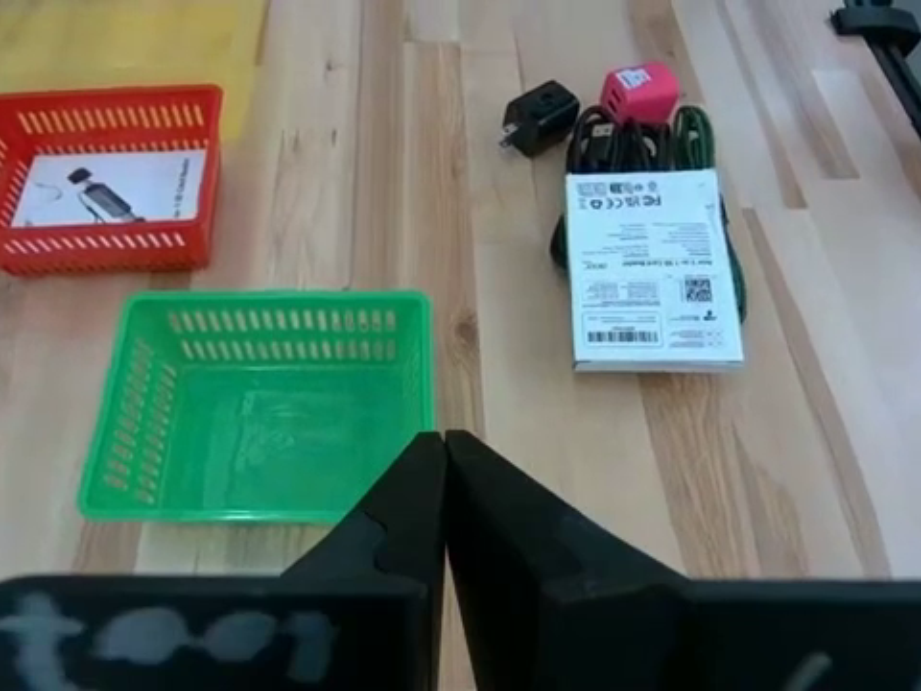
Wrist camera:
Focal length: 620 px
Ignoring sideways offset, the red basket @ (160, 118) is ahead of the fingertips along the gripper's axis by 12.4 inches.
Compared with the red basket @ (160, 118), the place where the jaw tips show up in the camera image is lower.
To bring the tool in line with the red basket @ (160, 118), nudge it left.
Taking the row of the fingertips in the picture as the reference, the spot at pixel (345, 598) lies below it.
